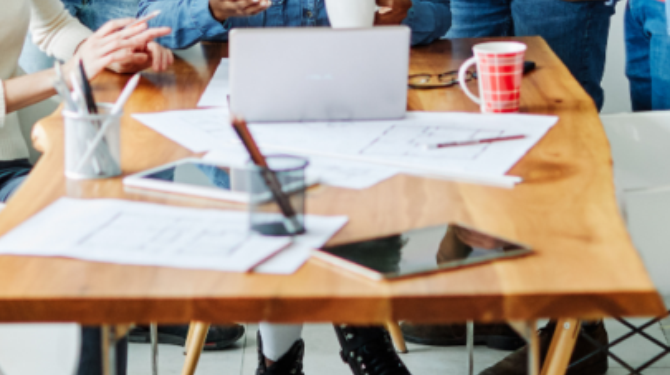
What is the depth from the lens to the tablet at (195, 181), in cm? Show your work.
Opposite edges: (123, 178), (248, 192)
True size across the view ≈ 17.1 cm
Apparent size = √((248 - 123)² + (192 - 178)²) = 126 px
Focal length ≈ 1540 px
Distance from the camera = focal length × true size / apparent size = 1540 × 17.1 / 126 = 209.0 cm
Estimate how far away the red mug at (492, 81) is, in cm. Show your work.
Opposite edges: (491, 41), (491, 112)
True size across the view ≈ 11.4 cm
Apparent size = 112 - 41 = 71 px
Distance from the camera = focal length × true size / apparent size = 1540 × 11.4 / 71 = 247.3 cm
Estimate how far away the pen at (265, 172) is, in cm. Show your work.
Opposite edges: (237, 117), (300, 232)
True size across the view ≈ 16.6 cm
Apparent size = √((300 - 237)² + (232 - 117)²) = 131 px
Distance from the camera = focal length × true size / apparent size = 1540 × 16.6 / 131 = 195.1 cm
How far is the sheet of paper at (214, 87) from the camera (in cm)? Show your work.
Opposite edges: (228, 58), (201, 107)
True size across the view ≈ 9.6 cm
Apparent size = √((228 - 201)² + (107 - 58)²) = 56 px
Distance from the camera = focal length × true size / apparent size = 1540 × 9.6 / 56 = 264.0 cm
